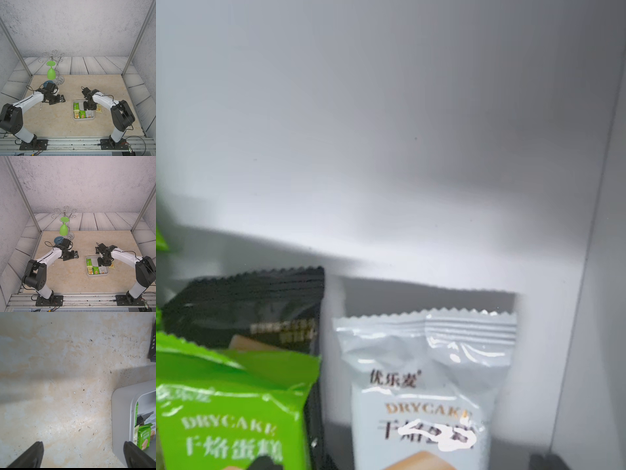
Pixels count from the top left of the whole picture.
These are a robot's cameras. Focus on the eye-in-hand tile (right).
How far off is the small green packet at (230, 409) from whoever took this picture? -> roughly 12.2 centimeters
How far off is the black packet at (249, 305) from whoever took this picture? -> roughly 13.7 centimeters
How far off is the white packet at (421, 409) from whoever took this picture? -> roughly 14.0 centimeters
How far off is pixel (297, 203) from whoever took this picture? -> roughly 12.9 centimeters
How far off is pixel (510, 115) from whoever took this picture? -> roughly 11.1 centimeters
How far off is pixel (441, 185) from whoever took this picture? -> roughly 12.1 centimeters
